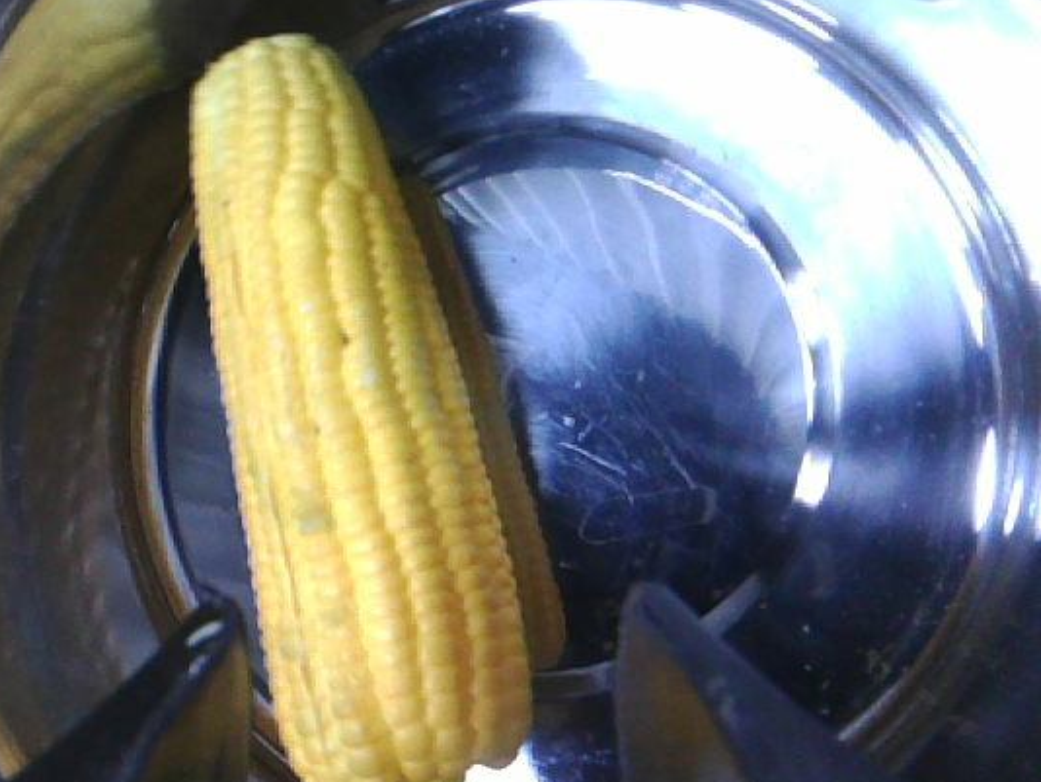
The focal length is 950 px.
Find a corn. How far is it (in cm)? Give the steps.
Pixel: (385, 582)
Edge pixels: (233, 438), (469, 399)
Span in the image = sqrt((469 - 233)^2 + (438 - 399)^2) = 239 px
Real span: about 4.6 cm
Depth = focal length * real span / span in the image = 950 * 4.6 / 239 = 18.3 cm
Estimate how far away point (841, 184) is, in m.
0.195
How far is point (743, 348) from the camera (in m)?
0.211
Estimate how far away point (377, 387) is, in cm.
17.5
